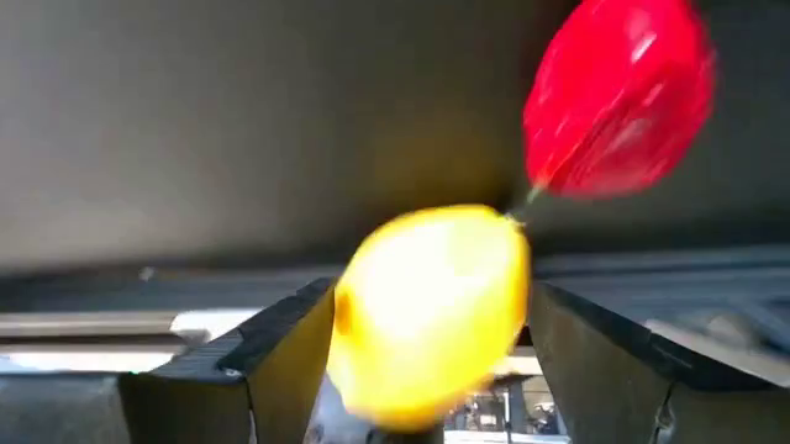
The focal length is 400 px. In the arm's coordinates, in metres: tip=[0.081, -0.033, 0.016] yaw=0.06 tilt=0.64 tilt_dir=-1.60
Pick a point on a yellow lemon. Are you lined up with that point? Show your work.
Yellow lemon: pixel (427, 313)
Where the gripper would land, going straight down: (437, 190)
Error right in the image ≈ -0.002 m
Error up in the image ≈ 0.004 m
Image right, in the arm's axes = (cos(yaw), sin(yaw)) = (cos(0.06), sin(0.06)) = (0.998, 0.060)
Image up, in the arm's axes = (-sin(yaw), cos(yaw)) = (-0.060, 0.998)
Move = error right × image right + error up × image up = -0.002 × (0.998, 0.060) + 0.004 × (-0.060, 0.998) = (-0.002, 0.004) m
New position = tip + move = (0.081, -0.033) + (-0.002, 0.004) = (0.079, -0.029) m
Distance to move = √((-0.002)² + 0.004²) = 0.004 m
Lined up (within 0.02 m)? 0.004 < 0.02, so yes
